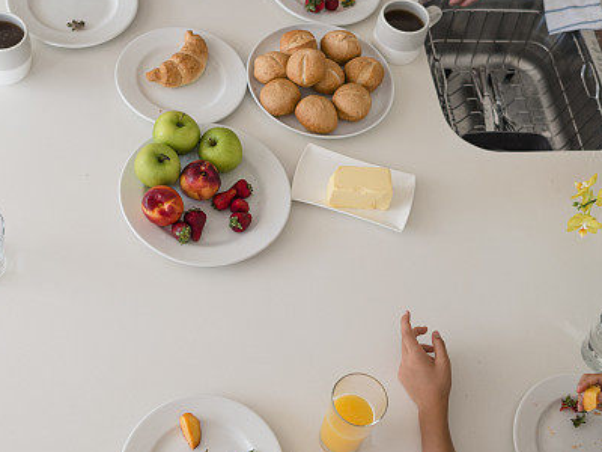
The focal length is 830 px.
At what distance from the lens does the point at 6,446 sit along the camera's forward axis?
122 centimetres

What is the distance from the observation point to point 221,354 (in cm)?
134

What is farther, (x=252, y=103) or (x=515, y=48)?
(x=515, y=48)

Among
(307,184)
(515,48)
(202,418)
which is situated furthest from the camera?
(515,48)

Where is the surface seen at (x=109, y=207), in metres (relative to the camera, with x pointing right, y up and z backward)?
(-0.33, 0.03, -1.44)

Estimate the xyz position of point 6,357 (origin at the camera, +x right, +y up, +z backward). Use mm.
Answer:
(-450, -202, -1291)

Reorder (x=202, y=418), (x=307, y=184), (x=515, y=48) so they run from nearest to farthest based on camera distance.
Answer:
(x=202, y=418)
(x=307, y=184)
(x=515, y=48)

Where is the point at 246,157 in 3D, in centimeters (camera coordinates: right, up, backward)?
(-10, 13, -152)

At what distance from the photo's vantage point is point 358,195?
4.80ft

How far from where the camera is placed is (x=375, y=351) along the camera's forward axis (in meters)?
1.38

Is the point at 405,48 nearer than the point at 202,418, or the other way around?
the point at 202,418

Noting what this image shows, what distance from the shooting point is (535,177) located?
5.29ft

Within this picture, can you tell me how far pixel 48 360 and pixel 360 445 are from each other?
0.50 meters

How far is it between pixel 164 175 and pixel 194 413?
0.41m

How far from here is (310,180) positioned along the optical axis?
4.97 ft

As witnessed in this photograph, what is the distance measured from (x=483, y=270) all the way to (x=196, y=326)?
0.52m

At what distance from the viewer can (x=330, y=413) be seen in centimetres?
125

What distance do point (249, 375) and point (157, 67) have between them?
634 millimetres

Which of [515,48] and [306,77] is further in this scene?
[515,48]

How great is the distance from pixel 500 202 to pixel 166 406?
2.41ft

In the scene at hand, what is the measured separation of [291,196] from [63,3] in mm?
610

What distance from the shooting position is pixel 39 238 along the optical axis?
140 centimetres

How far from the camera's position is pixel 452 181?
1575 mm
